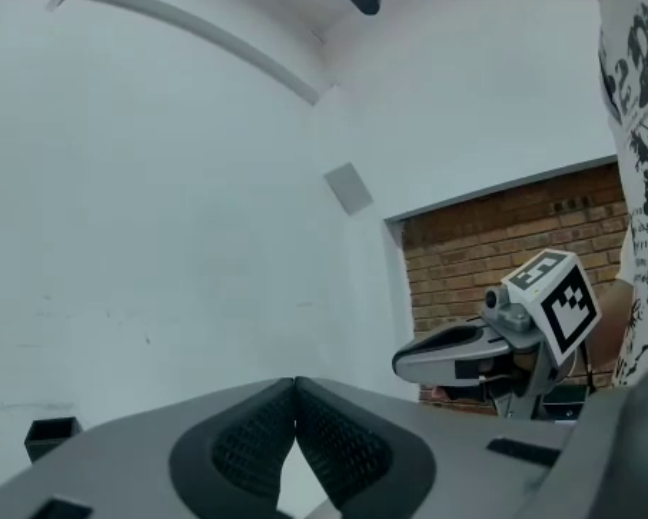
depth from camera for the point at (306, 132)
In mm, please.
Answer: roughly 1013 mm
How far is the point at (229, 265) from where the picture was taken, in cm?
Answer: roughly 55.1 cm
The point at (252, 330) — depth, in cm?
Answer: roughly 56.0 cm
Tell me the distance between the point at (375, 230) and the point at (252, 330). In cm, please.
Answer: roughly 71.8 cm
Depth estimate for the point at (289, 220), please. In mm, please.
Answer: roughly 775 mm
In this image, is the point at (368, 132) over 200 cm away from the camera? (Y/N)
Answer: N
